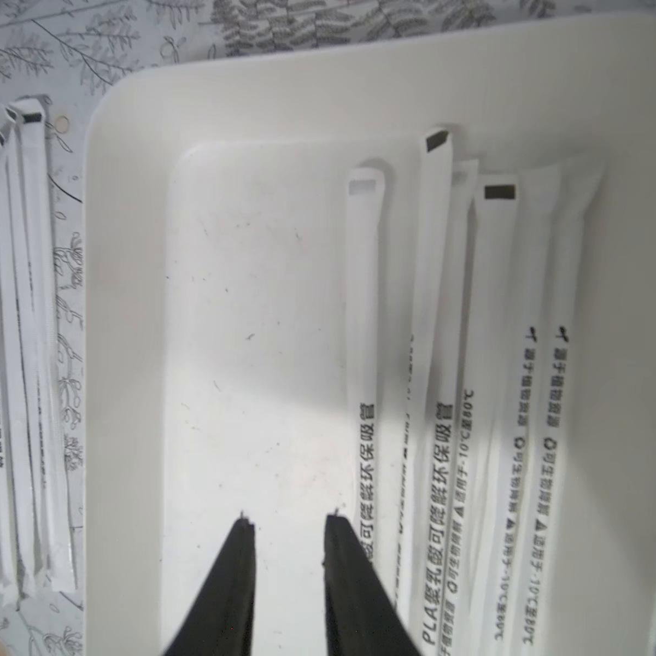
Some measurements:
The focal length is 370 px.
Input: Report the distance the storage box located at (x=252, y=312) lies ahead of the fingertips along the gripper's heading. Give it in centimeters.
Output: 8.4 cm
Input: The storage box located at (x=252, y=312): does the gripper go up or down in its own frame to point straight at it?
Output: up
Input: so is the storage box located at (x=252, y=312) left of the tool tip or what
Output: yes
